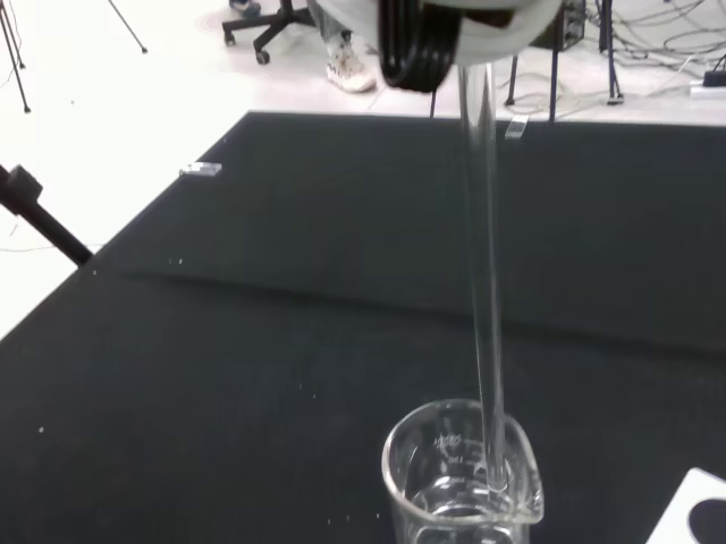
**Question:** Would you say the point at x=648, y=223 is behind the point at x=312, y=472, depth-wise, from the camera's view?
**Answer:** Yes

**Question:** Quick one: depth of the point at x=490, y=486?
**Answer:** 35.9 cm

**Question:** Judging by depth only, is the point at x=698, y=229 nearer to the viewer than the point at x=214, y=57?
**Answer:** Yes

